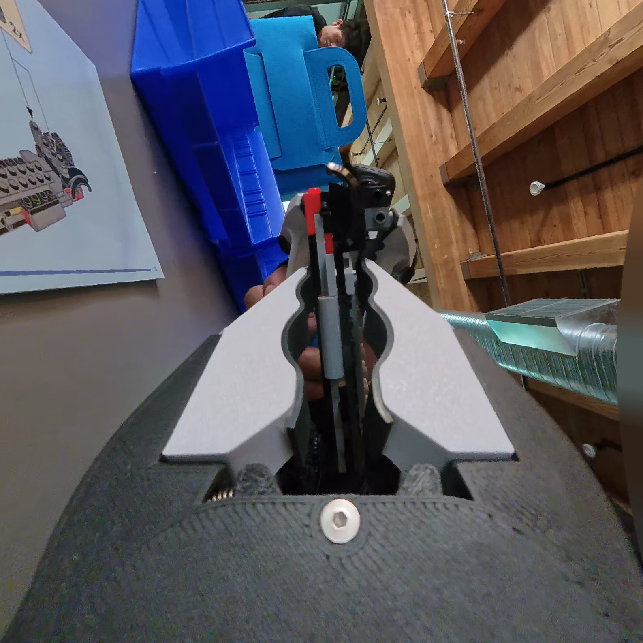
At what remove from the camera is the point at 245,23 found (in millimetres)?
264

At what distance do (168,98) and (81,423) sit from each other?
269 millimetres

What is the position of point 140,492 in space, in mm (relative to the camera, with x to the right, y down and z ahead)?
(-32, 30, 62)

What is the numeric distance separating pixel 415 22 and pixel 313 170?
15.396 ft

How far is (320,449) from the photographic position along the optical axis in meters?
0.14

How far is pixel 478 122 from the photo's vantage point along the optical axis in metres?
3.42

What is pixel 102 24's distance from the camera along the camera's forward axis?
0.22 metres

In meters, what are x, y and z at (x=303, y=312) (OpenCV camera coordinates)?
(-0.006, -0.003, 0.103)

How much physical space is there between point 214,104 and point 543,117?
3.00 meters

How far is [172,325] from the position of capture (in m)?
0.22

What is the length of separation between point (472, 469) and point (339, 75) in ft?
6.47

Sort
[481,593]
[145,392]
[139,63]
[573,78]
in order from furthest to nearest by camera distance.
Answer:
[573,78] → [139,63] → [145,392] → [481,593]

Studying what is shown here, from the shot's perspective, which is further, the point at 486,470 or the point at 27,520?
the point at 27,520

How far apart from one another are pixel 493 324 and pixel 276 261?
230.8cm

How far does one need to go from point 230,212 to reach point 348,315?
0.938 ft

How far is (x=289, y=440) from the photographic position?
74mm

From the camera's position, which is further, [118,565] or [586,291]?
[586,291]

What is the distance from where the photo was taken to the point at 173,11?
307 millimetres

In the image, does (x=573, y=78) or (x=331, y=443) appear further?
(x=573, y=78)

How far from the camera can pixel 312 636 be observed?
4.3 centimetres

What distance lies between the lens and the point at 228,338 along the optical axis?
0.09 meters

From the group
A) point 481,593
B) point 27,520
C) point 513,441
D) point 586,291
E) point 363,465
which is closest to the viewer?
point 481,593

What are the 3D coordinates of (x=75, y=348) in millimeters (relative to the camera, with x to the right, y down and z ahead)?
(-85, 9, 119)
